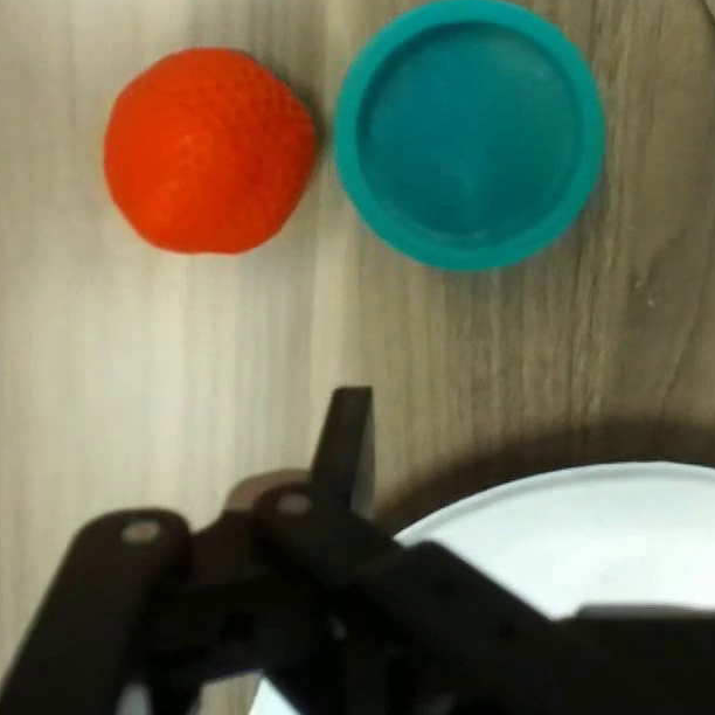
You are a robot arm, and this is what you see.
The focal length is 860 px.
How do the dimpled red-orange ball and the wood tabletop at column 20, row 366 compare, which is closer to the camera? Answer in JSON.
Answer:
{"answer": "dimpled red-orange ball"}
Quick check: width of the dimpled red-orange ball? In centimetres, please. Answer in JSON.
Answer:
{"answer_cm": 4.4}
